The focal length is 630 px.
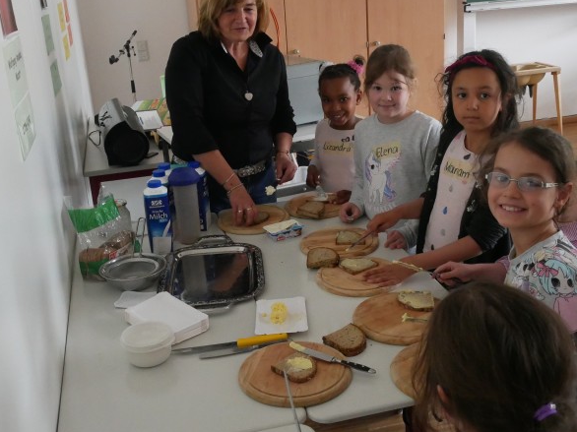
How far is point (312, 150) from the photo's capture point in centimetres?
323

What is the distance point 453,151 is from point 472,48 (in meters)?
4.24

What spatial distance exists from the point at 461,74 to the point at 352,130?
0.65 meters

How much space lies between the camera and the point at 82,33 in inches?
182

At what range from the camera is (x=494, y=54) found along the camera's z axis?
5.48 feet

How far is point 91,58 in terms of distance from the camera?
186 inches

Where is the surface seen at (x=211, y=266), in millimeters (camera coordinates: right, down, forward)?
(-212, 138, 1718)

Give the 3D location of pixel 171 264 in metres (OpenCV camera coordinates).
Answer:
(-0.32, 0.13, 1.71)

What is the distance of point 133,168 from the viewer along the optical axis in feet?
8.98

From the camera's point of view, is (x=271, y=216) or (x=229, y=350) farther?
(x=271, y=216)

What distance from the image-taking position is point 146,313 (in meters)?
1.43

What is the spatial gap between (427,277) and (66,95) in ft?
5.45

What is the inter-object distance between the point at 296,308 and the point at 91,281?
0.60 meters

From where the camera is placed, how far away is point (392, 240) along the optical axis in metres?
1.80

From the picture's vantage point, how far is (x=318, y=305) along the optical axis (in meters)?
1.48

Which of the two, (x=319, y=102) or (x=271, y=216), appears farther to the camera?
(x=319, y=102)

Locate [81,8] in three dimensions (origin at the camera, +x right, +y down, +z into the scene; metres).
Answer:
(-1.55, -1.55, 4.61)

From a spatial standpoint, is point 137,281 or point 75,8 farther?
point 75,8

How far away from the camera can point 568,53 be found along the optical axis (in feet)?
19.4

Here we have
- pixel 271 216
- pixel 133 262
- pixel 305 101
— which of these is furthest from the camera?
pixel 305 101

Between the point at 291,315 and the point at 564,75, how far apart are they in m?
5.49

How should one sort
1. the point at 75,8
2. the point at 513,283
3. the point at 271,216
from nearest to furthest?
the point at 513,283 → the point at 271,216 → the point at 75,8

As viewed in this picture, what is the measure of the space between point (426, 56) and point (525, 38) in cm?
155
